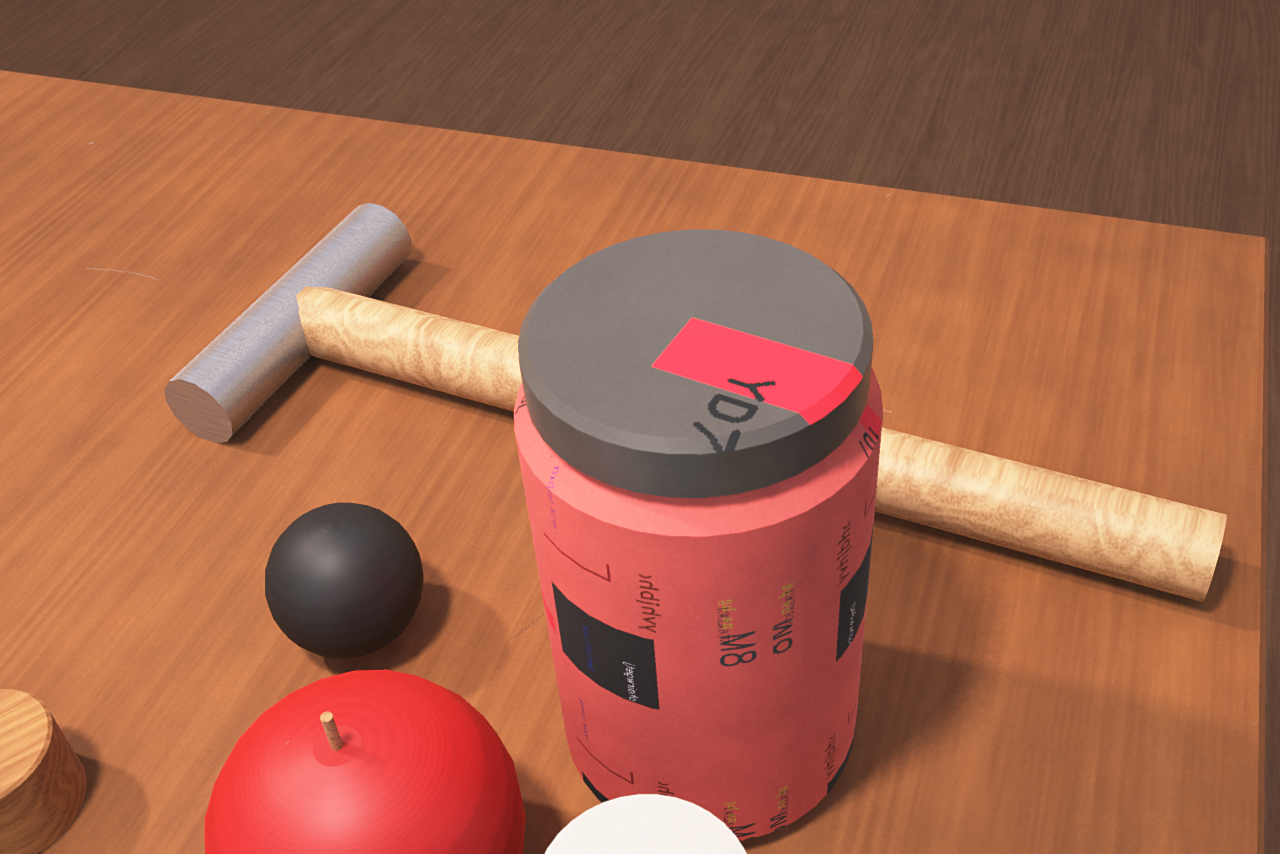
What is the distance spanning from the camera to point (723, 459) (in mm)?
232

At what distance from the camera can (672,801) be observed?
0.185 metres

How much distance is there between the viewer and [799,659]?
0.897 ft

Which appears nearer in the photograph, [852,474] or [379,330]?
[852,474]

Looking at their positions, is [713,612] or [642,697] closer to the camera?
[713,612]

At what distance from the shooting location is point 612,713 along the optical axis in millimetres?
289

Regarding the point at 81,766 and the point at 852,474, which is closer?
the point at 852,474

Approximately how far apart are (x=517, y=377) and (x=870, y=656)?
0.144 m

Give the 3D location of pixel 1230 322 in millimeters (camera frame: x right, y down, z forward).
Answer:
(205, -36, 454)

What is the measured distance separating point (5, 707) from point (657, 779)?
16.7 centimetres

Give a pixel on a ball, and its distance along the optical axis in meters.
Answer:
(343,580), 0.341 meters

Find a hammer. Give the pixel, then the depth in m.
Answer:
[491,376], 0.426 m

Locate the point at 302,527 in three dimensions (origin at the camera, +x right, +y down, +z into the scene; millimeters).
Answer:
(-90, 27, 350)

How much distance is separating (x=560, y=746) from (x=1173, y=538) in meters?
0.173

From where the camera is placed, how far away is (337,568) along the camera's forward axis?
0.341 metres

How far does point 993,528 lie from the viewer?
37.1cm

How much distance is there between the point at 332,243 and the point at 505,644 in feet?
0.599

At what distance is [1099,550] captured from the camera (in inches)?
14.16

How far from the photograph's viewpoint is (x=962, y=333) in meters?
0.458
